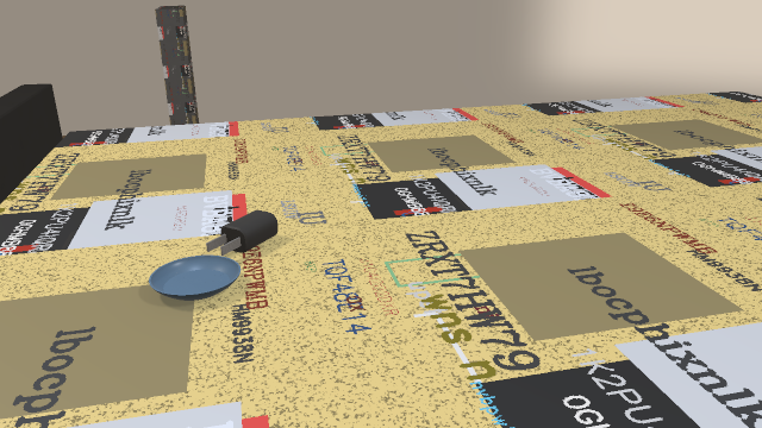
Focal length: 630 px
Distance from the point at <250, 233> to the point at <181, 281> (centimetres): 6
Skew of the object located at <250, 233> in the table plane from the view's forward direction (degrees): 29
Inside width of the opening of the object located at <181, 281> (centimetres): 5
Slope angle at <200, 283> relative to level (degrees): 0
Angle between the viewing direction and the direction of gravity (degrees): 69
